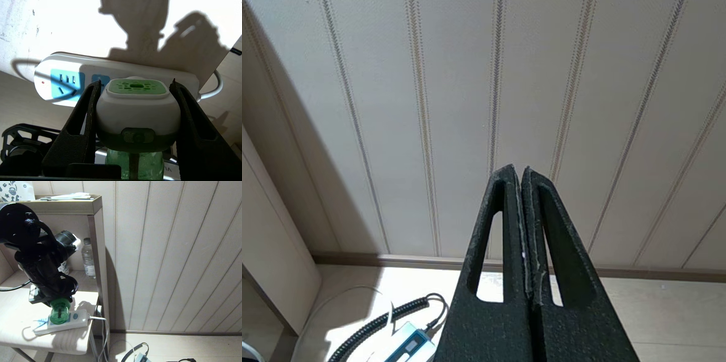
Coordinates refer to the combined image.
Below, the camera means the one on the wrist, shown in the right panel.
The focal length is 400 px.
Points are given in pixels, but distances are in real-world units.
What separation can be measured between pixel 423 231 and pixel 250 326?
0.364m

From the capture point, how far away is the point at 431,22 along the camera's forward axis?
0.442 m

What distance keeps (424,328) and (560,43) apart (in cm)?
49.7

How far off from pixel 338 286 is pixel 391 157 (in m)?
0.333

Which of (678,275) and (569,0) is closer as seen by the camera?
(569,0)

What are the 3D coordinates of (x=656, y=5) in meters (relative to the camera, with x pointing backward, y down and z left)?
(-0.405, -0.176, -0.173)

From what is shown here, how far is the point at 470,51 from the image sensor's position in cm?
46.0

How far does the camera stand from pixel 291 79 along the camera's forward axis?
51.6 centimetres

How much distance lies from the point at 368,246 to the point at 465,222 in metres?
0.220

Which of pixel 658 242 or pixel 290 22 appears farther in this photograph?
pixel 658 242

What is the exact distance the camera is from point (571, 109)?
1.635 feet

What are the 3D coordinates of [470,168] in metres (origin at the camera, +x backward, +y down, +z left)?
(-0.591, -0.018, 0.018)

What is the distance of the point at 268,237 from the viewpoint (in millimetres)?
600

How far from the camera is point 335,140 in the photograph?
22.95 inches

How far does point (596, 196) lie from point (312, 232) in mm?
527

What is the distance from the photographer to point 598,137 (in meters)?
0.525

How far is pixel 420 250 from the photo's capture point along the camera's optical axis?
0.763 m

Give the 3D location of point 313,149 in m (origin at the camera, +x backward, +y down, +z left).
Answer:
(-0.600, -0.047, 0.256)

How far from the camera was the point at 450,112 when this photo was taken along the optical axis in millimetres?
522

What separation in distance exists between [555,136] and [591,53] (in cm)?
12.1

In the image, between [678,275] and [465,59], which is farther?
[678,275]
